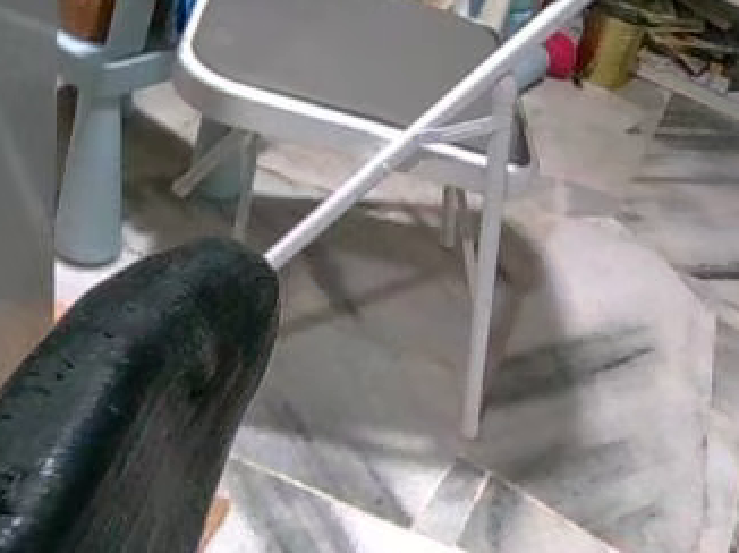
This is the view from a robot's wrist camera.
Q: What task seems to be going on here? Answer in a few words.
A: Unclear, possibly moving a chair
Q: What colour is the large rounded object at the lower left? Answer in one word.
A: Black
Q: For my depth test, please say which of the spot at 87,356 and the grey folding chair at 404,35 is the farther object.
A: grey folding chair at 404,35
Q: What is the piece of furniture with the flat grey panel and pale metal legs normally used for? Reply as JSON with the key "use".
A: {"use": "sitting"}
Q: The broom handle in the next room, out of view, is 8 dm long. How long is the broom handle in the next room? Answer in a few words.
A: 8 dm
